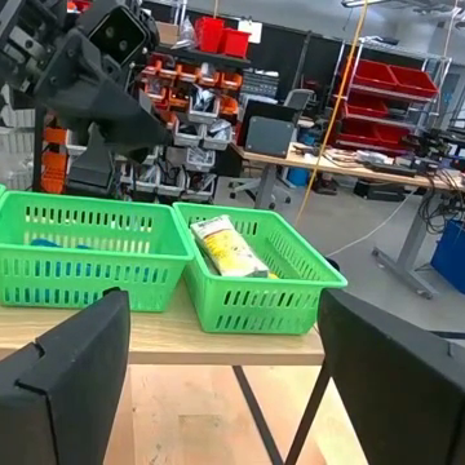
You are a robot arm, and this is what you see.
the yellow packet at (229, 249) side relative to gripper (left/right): right
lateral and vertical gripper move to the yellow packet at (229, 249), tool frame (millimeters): right 27, down 76
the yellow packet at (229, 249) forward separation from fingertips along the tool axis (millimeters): 220
